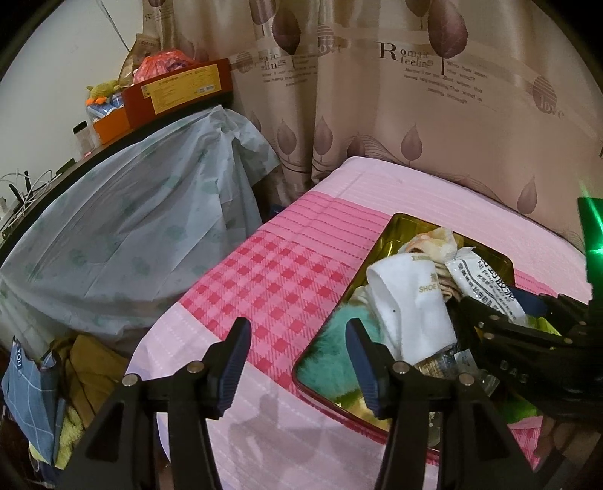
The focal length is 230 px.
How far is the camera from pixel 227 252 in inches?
28.34

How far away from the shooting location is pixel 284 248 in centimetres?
30.8

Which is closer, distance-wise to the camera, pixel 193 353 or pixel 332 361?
pixel 332 361

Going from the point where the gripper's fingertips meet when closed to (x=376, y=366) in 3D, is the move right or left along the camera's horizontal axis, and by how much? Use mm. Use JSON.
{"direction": "right", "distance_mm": 30}

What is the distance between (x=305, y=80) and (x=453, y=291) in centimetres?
52.4

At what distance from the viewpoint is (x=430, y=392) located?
0.201 feet

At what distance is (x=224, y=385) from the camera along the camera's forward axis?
0.070m

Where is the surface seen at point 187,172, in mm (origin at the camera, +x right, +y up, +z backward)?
(-321, 253, -586)

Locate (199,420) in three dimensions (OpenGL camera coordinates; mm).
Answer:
(-28, -46, -49)

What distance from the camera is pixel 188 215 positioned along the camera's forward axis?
62.6 centimetres

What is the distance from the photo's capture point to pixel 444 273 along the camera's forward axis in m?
0.166

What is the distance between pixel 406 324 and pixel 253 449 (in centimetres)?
16.0

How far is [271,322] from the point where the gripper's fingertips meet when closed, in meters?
0.111

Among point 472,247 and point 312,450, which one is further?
point 472,247

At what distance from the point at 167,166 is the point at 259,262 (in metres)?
0.474

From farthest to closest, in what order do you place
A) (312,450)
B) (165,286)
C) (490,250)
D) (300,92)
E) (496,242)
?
(165,286), (300,92), (496,242), (490,250), (312,450)

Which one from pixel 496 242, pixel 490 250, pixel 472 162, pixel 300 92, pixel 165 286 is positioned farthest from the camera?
pixel 165 286

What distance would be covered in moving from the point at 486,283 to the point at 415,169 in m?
0.390

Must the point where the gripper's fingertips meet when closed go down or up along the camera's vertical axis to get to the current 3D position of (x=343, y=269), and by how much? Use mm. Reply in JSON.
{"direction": "up", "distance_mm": 23}

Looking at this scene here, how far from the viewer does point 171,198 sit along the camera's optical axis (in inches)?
22.90

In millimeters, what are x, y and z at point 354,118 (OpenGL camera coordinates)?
(133, 330, -460)

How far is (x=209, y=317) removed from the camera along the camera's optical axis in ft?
0.797

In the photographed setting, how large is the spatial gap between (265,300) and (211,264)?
0.492 metres

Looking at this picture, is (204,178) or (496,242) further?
(204,178)

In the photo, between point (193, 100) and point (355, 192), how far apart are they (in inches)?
21.46

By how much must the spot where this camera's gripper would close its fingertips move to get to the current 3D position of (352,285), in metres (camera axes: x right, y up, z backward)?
(0.048, 0.012, -0.065)

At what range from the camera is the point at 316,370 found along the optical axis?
146 millimetres
